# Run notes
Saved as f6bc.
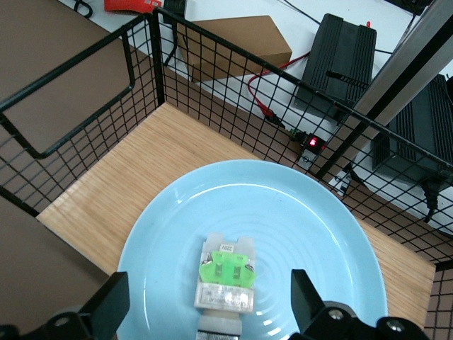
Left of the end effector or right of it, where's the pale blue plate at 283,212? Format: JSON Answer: {"estimate": "right"}
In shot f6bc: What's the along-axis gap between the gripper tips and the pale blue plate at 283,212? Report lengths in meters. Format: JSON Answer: {"estimate_m": 0.067}
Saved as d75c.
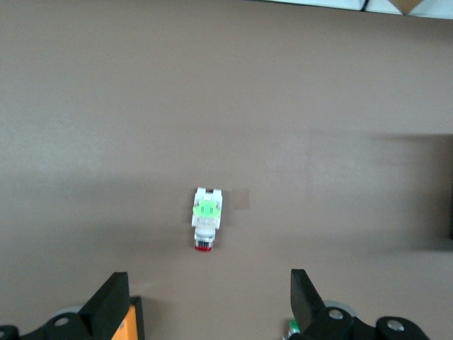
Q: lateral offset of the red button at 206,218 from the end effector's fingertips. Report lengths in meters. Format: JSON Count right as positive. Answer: {"right_m": -0.019}
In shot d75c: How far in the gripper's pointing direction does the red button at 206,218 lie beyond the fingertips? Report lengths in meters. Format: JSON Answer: {"estimate_m": 0.196}
